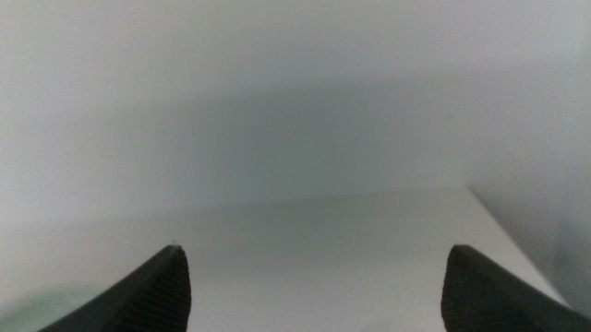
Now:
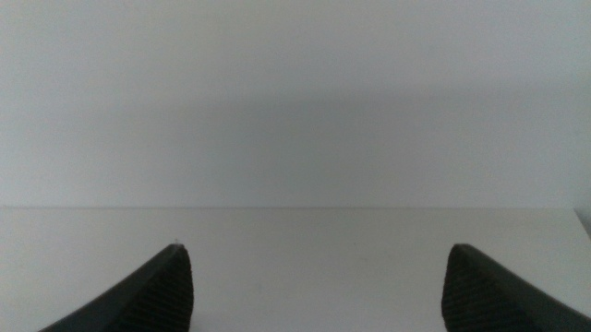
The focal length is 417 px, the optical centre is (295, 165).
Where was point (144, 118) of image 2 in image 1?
[95, 126]
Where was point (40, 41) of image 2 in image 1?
[4, 61]
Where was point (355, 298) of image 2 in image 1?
[286, 254]
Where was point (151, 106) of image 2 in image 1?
[102, 114]
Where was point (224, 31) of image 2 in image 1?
[167, 43]
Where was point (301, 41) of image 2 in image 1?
[231, 49]
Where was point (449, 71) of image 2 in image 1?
[350, 67]
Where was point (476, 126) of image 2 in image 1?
[379, 113]
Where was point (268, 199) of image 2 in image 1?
[210, 198]
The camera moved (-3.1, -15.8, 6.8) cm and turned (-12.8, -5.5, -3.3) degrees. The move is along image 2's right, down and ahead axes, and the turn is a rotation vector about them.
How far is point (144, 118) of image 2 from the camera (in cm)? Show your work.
Match in image 1: (95, 126)
Lens distortion: small
With the camera's turn undone = (95, 126) rotated by (12.8, 5.5, 3.3) degrees = (139, 21)
Parallax in y = 21 - 118 = -97 px
Pixels from centre = 21 - 165 = -144 px
Depth = (focal length * move down - pixels from centre * move ahead) / parallax = (417 * (-15.8) - (-144) * 6.8) / (-97) = (-6588.6 - (-979.2)) / (-97) = -5609.4 / (-97) = 57.8 cm
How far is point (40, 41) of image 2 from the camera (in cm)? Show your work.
Match in image 1: (4, 61)
Lens distortion: small
With the camera's turn undone = (4, 61) rotated by (12.8, 5.5, 3.3) degrees = (47, -52)
Parallax in y = -52 - 41 = -93 px
Pixels from centre = -52 - 165 = -217 px
Depth = (focal length * move down - pixels from centre * move ahead) / parallax = (417 * (-15.8) - (-217) * 6.8) / (-93) = (-6588.6 - (-1475.6)) / (-93) = -5113 / (-93) = 55.0 cm
